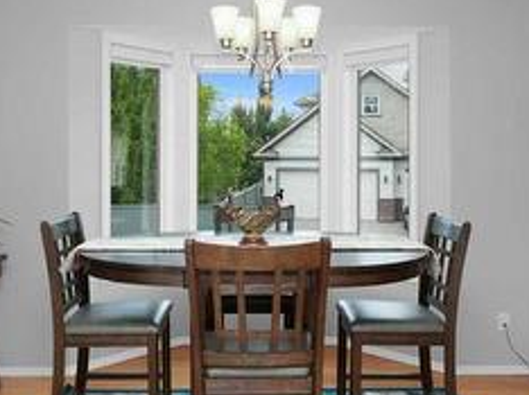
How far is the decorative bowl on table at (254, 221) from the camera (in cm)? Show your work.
Endpoints: (222, 210), (279, 210)
True size: about 24.6 cm
Size in pixels = 279 - 222 = 57 px
Focal length: about 620 px
Depth = focal length * true size / size in pixels = 620 * 24.6 / 57 = 267.6 cm
